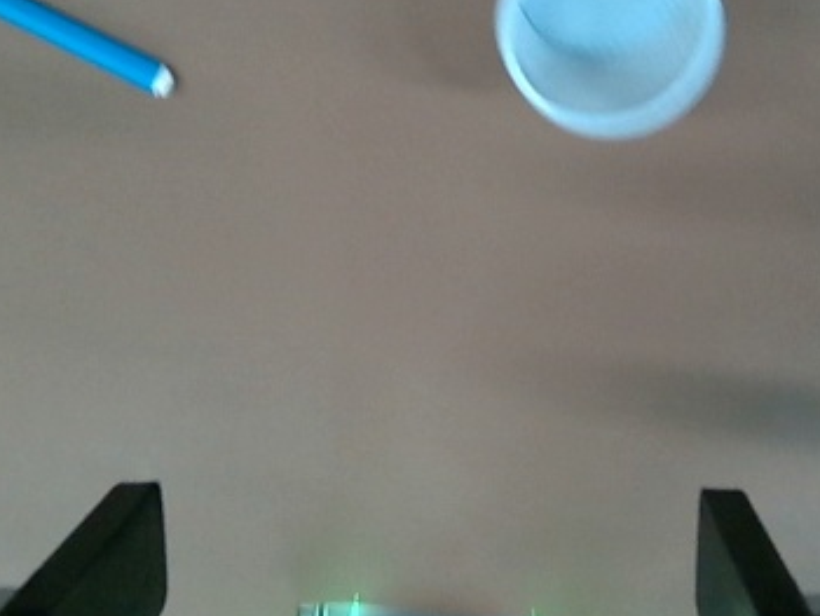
- pixel of the pale blue cup: [610, 10]
